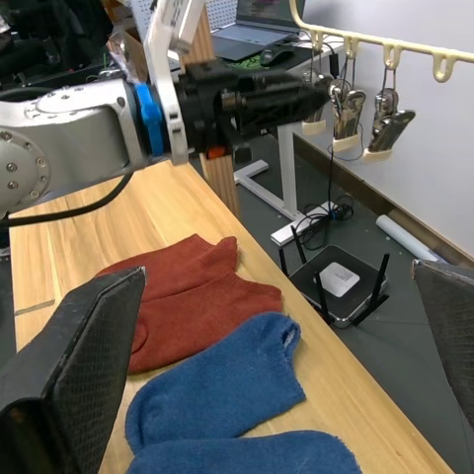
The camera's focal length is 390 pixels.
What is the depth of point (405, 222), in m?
1.287
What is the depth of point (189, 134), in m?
0.254
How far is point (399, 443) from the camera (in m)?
0.298
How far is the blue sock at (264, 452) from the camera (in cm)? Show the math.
Actual size ≈ 16.1 cm
Edges: (138, 452), (351, 452)
Size in pixels = 351 - 138 = 213 px
Distance = focal length * actual size / size in pixels = 390 * 16.1 / 213 = 29.5 cm
